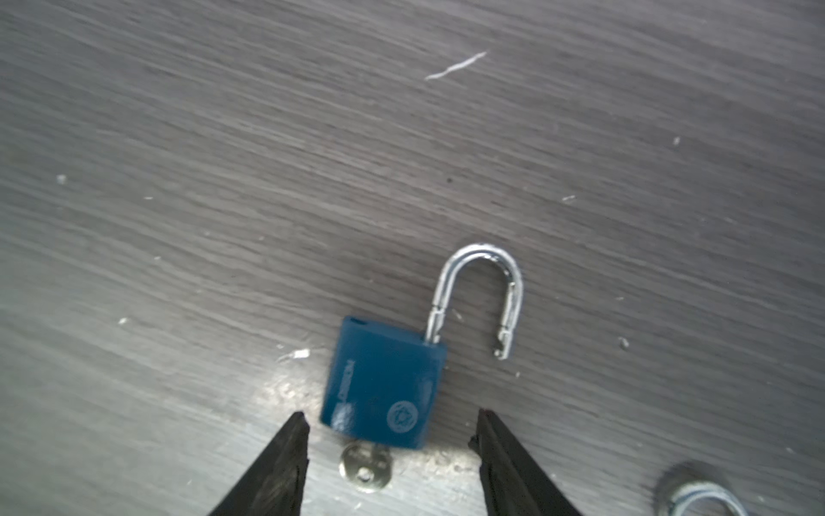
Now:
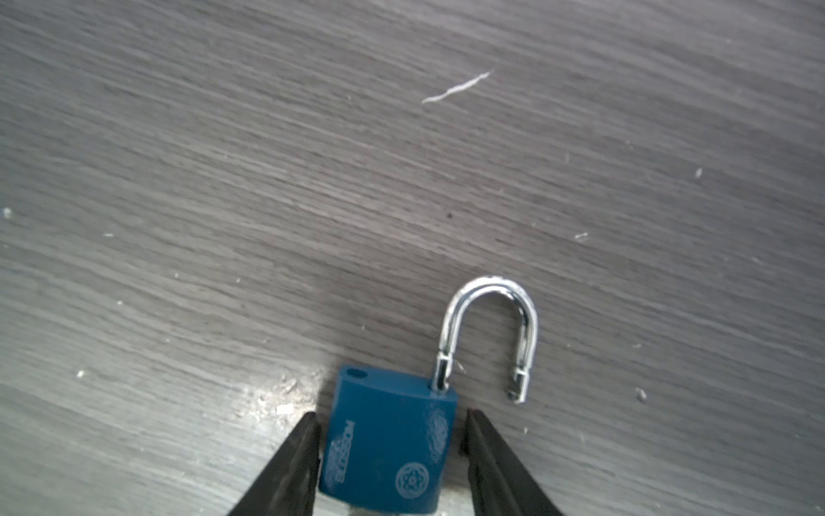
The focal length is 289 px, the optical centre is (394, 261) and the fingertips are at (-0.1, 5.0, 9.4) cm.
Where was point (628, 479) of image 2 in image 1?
[611, 420]
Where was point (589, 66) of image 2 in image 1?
[576, 45]
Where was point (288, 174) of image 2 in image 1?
[306, 144]
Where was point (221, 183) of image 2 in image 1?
[246, 152]
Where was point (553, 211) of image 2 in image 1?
[543, 176]
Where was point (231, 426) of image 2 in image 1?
[254, 368]
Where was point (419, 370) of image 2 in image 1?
[420, 318]
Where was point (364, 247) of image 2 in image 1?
[372, 208]
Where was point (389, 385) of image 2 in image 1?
[386, 332]
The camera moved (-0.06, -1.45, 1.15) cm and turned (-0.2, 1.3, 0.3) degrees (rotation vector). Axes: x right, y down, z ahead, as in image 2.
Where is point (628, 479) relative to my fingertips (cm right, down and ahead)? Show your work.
Match in image 1: (611, 420)
Lens distortion: small
With the camera's turn undone = (611, 420) rotated by (0.2, -1.3, -0.3) degrees = (601, 415)
Disparity in y = 415 - 479 = -64 px
Pixels from centre = 415 - 261 = 154 px
Depth = (focal length * move down - pixels from centre * move ahead) / disparity = (289 * (-1.45) - 154 * 1.15) / (-64) = (-419.05 - 177.1) / (-64) = -596.15 / (-64) = 9.3 cm
Right of the camera ≈ 7.6 cm
Down from the camera ≈ 6.6 cm
From the fingertips = (right, down, depth) - fingertips = (7.6, 6.6, 9.3) - (-0.1, 5.0, 9.4) = (7.7, 1.6, -0.1) cm
Would closing now pinch that exact spot? no
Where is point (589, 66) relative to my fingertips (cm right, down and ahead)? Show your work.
Match in image 1: (576, 45)
Lens distortion: small
With the camera's turn undone = (576, 45) rotated by (0.2, -1.3, -0.3) degrees = (566, 46)
Disparity in x = 566 - 589 = -23 px
Pixels from centre = 566 - 394 = 172 px
Depth = (focal length * move right - pixels from centre * move ahead) / disparity = (289 * (-0.06) - 172 * 1.15) / (-23) = (-17.34 - 197.8) / (-23) = -215.14 / (-23) = 9.4 cm
Right of the camera ≈ 6.3 cm
Down from the camera ≈ -5.9 cm
From the fingertips = (right, down, depth) - fingertips = (6.3, -5.9, 9.4) - (-0.1, 5.0, 9.4) = (6.4, -10.9, 0.0) cm
Would closing now pinch that exact spot? no
